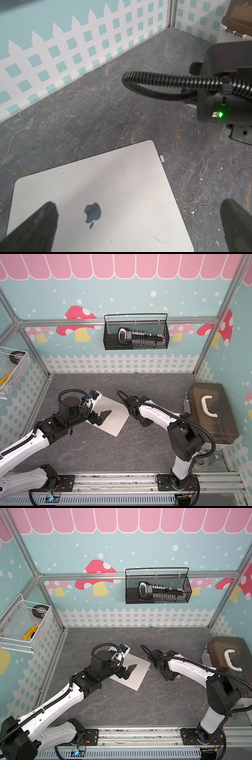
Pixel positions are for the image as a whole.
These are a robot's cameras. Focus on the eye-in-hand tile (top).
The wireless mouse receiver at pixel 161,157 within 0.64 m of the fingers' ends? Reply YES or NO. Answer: YES
